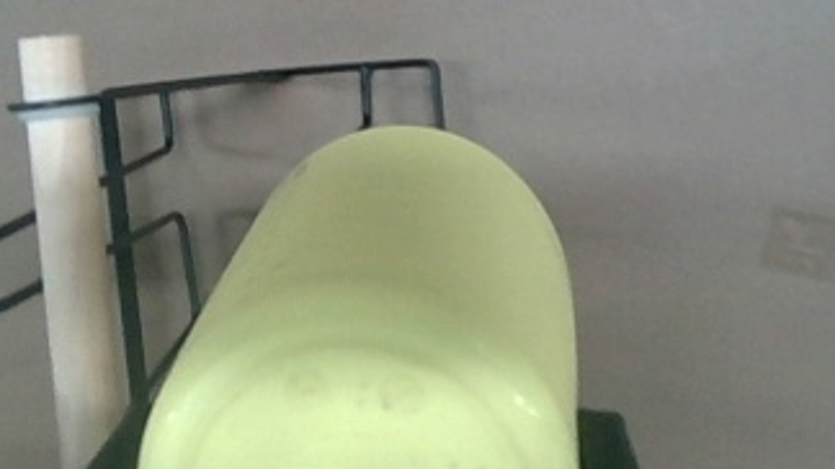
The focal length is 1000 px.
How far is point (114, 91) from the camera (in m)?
0.38
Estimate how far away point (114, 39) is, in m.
0.39
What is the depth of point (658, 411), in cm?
37.4
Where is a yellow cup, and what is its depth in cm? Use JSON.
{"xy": [356, 465], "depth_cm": 11.6}
